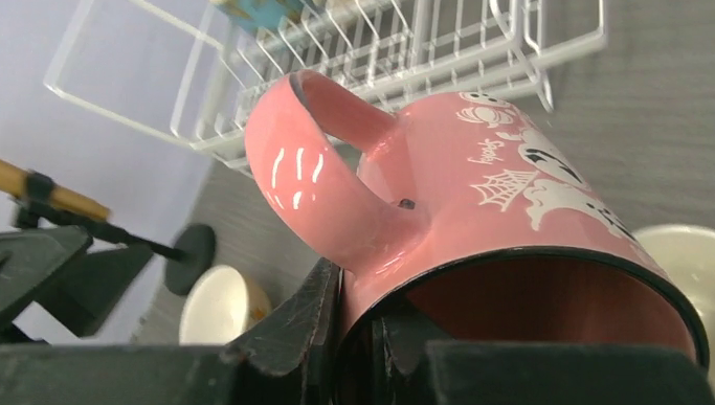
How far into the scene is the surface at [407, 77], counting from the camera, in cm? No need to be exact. 36 centimeters
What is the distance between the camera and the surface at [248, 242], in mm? 598 millimeters
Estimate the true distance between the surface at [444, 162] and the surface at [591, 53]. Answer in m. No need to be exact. 0.34 meters
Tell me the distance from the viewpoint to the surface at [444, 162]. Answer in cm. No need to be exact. 12 centimeters
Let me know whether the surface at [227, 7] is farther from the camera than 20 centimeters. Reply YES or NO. YES
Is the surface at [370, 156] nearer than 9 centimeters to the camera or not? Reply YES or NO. NO
